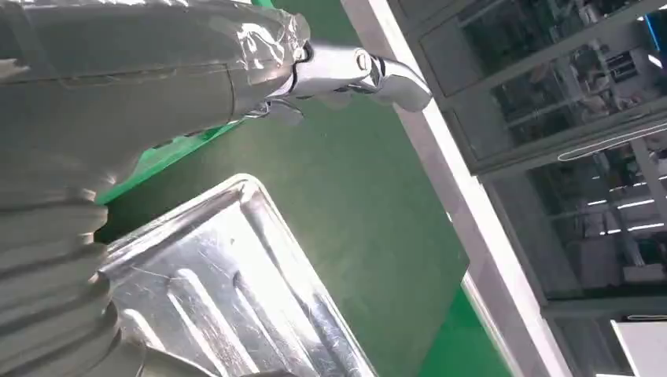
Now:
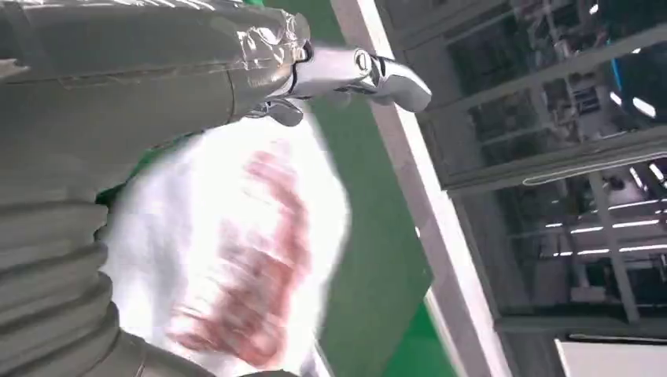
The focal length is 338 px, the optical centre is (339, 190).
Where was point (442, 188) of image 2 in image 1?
[471, 174]
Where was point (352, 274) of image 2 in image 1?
[383, 263]
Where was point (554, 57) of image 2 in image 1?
[580, 25]
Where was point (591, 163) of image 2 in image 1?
[634, 130]
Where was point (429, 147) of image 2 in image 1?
[454, 133]
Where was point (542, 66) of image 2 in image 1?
[566, 35]
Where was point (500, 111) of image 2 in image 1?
[526, 87]
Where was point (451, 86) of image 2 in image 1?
[471, 68]
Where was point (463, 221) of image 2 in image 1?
[497, 206]
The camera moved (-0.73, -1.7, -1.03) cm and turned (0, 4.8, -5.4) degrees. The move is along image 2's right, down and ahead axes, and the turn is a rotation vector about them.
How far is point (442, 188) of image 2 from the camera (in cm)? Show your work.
In image 1: (471, 174)
Lens distortion: small
With the camera's turn undone = (471, 174) rotated by (0, -4.8, 5.4) degrees = (440, 185)
Disparity in y = 185 − 188 = -3 px, too small to triangulate
Depth ≈ 246.9 cm
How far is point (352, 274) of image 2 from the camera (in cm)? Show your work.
In image 1: (383, 263)
Lens distortion: small
With the camera's turn undone = (383, 263) rotated by (0, -4.8, 5.4) degrees = (347, 265)
Disparity in y = 265 − 274 = -9 px, too small to triangulate
Depth ≈ 53.5 cm
